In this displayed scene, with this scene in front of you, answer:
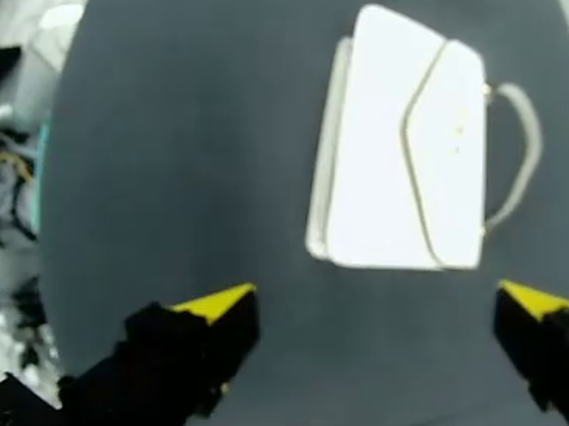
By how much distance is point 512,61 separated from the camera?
298mm

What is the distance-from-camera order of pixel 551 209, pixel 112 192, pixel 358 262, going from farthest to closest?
pixel 551 209 → pixel 112 192 → pixel 358 262

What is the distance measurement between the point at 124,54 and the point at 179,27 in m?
0.06

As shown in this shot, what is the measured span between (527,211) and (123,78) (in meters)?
0.43

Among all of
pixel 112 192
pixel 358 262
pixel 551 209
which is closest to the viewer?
pixel 358 262

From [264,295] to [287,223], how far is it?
6.1 cm

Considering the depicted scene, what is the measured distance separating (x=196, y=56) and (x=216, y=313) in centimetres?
24.5

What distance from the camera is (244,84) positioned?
0.882 feet

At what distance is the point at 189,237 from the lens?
25.9 cm

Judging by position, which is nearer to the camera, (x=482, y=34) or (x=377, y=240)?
(x=377, y=240)

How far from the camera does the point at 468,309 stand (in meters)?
0.28

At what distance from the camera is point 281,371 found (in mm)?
260

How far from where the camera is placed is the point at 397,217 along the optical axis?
21.3 centimetres

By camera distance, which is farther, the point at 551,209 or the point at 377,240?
the point at 551,209

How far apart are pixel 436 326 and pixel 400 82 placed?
220 millimetres

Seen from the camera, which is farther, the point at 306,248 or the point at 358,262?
the point at 306,248

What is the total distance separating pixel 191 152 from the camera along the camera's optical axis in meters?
0.26

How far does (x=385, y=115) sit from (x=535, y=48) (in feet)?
1.01

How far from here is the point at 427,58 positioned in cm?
22.4

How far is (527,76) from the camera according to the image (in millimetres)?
299

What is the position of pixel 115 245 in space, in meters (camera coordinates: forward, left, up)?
(0.253, 0.145, -0.031)

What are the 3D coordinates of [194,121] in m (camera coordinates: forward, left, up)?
(0.264, 0.078, 0.073)

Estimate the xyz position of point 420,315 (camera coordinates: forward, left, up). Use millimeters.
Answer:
(273, -118, -97)
